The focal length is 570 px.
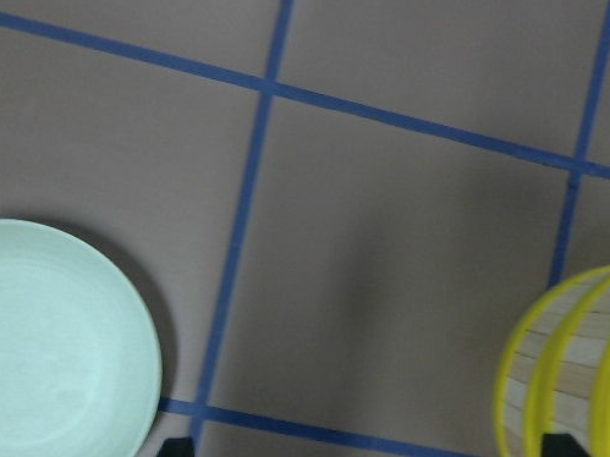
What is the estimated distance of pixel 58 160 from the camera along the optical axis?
1.342 feet

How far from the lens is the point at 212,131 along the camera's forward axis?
1.374ft

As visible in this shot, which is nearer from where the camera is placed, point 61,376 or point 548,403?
point 548,403

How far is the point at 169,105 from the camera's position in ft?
1.369

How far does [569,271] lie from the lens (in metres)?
0.433

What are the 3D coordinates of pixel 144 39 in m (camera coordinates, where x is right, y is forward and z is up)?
(-0.116, 0.418, 0.137)

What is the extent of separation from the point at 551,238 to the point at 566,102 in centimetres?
10.9

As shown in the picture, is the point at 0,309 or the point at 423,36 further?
the point at 423,36

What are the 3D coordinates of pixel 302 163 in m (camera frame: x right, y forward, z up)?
(-0.002, 0.423, 0.049)

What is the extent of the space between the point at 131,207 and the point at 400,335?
0.219 m

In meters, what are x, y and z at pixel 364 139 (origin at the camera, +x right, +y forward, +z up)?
(0.045, 0.427, 0.067)

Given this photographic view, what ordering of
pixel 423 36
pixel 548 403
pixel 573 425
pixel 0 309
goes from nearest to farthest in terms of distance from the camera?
pixel 573 425, pixel 548 403, pixel 0 309, pixel 423 36

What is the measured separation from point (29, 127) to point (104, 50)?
76mm

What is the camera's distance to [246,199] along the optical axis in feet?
1.371

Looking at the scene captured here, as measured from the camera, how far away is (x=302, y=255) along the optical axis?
419 mm

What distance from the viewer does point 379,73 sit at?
0.430 metres

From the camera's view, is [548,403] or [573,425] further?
[548,403]

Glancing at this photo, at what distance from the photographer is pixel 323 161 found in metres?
0.424

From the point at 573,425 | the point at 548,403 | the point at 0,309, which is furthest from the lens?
the point at 0,309

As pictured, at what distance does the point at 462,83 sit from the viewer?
435 millimetres

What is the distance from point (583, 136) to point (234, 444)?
0.356 m

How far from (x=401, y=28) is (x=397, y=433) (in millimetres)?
306

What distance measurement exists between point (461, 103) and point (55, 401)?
368 mm
